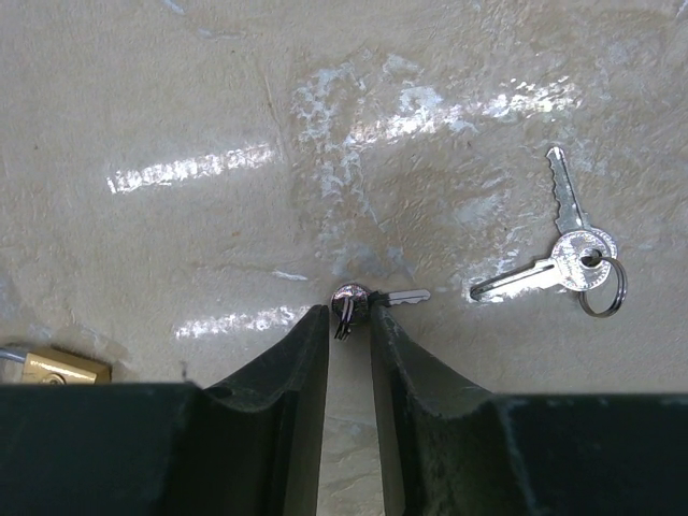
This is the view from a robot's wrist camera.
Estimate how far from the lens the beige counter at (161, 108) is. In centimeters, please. Approximately 14.8 centimeters
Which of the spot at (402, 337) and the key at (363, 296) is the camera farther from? The key at (363, 296)
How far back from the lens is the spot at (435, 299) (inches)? Approximately 5.9 inches
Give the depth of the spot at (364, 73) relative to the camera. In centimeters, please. Approximately 13.6 centimeters
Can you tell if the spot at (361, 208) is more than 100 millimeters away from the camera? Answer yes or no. Yes
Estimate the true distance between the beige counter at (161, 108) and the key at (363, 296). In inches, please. Approximately 3.8 inches
